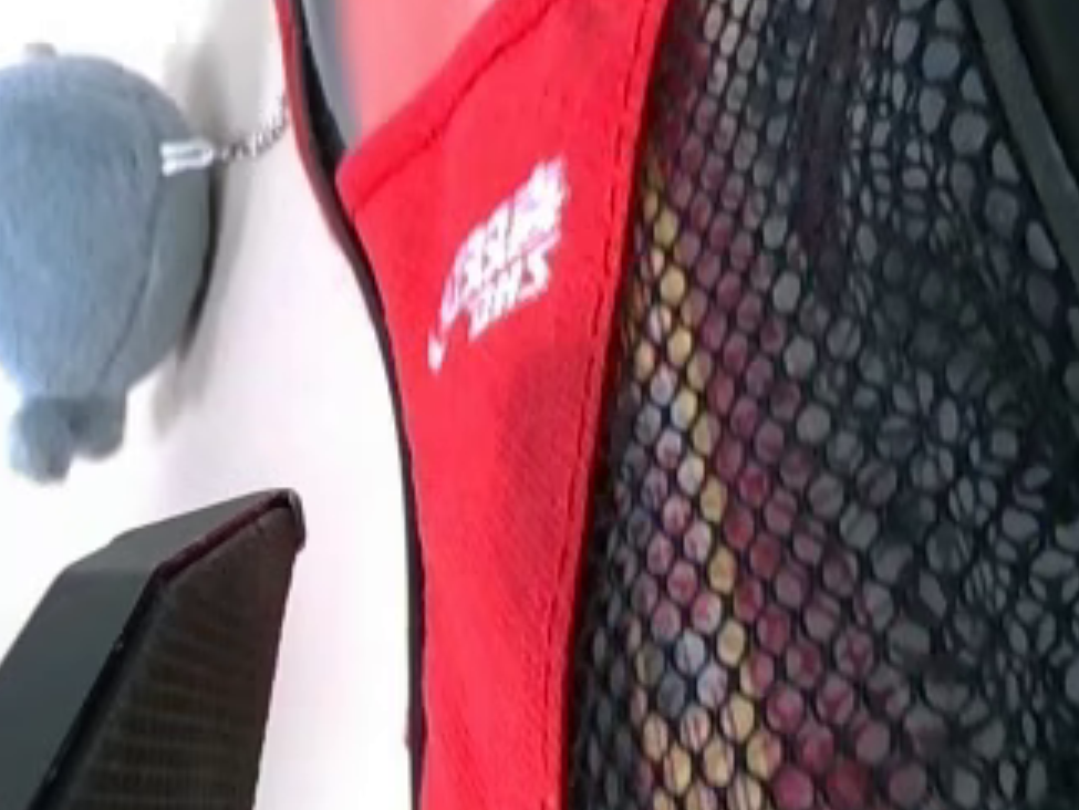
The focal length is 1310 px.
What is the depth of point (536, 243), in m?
0.147
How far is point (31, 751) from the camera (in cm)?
6.5
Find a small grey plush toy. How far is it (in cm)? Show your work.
Position in the image: (64, 180)
Opposite edges: (6, 70), (148, 374)
Size in the image = √((148 - 6)² + (374 - 70)²) = 336 px
Real size ≈ 8.3 cm
Distance from the camera = focal length · real size / size in the image = 1310 · 8.3 / 336 = 32.4 cm
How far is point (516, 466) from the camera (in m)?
0.146
